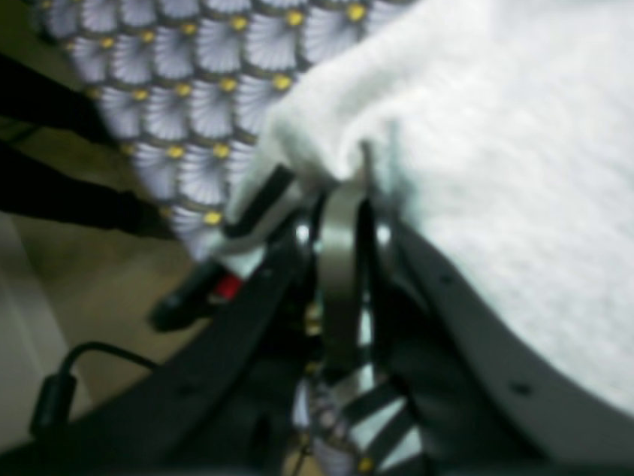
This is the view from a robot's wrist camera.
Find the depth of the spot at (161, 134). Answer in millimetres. 187 mm
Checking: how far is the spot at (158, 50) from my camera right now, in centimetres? 19.2 cm
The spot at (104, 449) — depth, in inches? 1.9 in
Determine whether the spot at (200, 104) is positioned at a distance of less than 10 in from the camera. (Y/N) Y
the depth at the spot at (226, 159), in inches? 6.8 in
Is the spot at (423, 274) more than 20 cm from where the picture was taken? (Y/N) N
